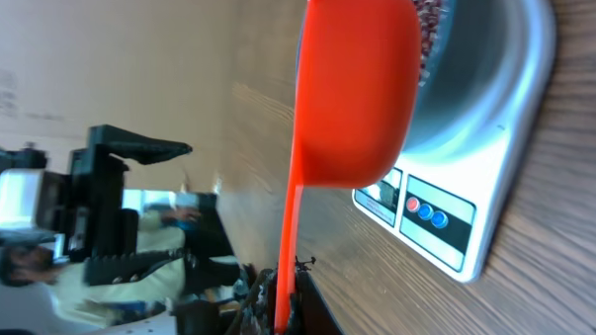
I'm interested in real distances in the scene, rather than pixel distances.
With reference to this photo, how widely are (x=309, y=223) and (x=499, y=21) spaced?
0.353m

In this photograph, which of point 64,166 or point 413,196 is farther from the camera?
point 64,166

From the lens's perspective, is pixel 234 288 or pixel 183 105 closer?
pixel 234 288

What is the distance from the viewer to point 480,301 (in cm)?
23.1

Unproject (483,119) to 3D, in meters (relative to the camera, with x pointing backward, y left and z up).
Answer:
(-0.203, -0.117, 0.031)

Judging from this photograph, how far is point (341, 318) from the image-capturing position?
38.8 cm

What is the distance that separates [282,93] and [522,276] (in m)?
0.482

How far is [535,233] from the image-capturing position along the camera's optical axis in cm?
20.2

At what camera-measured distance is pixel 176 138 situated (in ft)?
3.156

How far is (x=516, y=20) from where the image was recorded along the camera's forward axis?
7.27 inches

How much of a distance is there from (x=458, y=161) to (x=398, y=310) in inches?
6.32

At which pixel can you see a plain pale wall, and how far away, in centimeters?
(108, 52), 79.0 centimeters

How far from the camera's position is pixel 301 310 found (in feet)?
0.224

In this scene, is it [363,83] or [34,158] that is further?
[34,158]

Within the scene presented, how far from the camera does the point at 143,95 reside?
2.866ft

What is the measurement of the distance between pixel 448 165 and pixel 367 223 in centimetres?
13.9

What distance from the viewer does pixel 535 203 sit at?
20.3 centimetres

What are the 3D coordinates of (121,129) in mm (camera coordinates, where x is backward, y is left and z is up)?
(-290, 162, 34)
